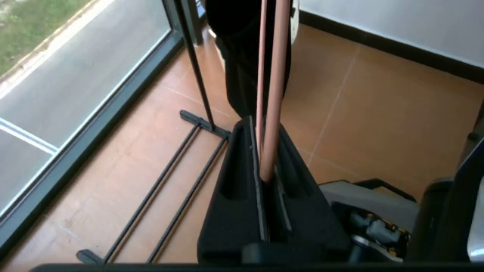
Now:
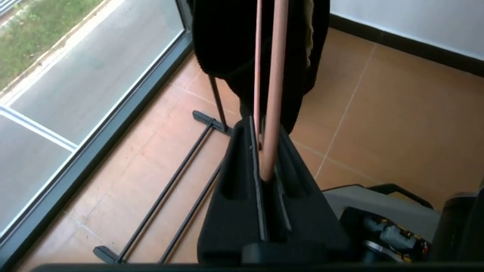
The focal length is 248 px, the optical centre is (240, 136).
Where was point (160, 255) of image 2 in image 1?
[147, 256]
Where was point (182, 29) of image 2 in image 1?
[169, 29]
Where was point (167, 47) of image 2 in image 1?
[153, 47]
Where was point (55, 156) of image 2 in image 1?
[35, 159]
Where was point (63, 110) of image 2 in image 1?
[44, 110]
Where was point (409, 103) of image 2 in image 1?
[392, 102]
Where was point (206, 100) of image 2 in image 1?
[193, 100]
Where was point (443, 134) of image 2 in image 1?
[425, 131]
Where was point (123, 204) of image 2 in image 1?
[108, 206]
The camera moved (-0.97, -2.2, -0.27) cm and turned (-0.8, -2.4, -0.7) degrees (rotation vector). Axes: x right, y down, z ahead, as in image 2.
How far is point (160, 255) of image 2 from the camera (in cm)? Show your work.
Same point in image 1: (147, 256)
Lens distortion: small
With the camera's turn undone = (147, 256) rotated by (0.8, 2.4, 0.7) degrees = (158, 249)
Disparity in y = 249 - 255 = -6 px, too small to triangulate
Depth by eye ≈ 101.9 cm
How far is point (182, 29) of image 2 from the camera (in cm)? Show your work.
Same point in image 1: (169, 29)
Lens distortion: small
With the camera's turn undone = (169, 29) rotated by (0.8, 2.4, 0.7) degrees = (181, 25)
Disparity in y = 25 - 29 = -4 px, too small to triangulate
Depth by eye ≈ 148.2 cm
